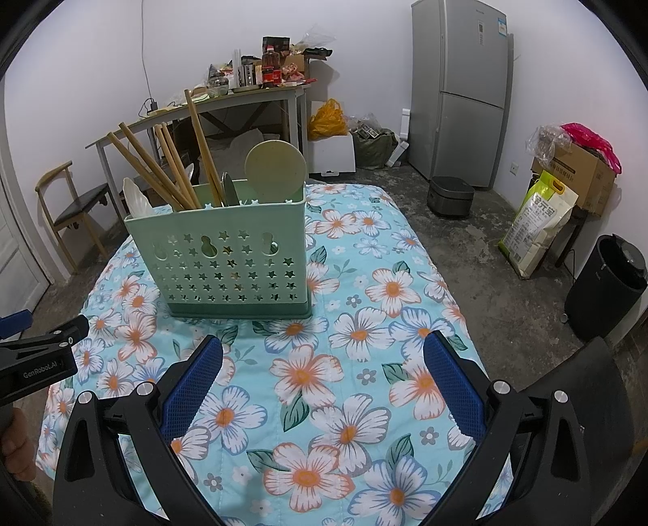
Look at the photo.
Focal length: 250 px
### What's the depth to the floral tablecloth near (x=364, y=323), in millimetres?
Roughly 268 millimetres.

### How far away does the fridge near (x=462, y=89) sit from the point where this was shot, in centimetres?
Roughly 120.7 centimetres.

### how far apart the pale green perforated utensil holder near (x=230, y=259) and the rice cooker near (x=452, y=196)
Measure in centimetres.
Roughly 142.2 centimetres.

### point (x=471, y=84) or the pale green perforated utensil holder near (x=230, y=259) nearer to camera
The pale green perforated utensil holder near (x=230, y=259).

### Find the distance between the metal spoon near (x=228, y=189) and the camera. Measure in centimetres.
Roughly 20.7 centimetres.

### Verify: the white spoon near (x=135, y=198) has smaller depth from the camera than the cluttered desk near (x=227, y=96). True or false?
True.

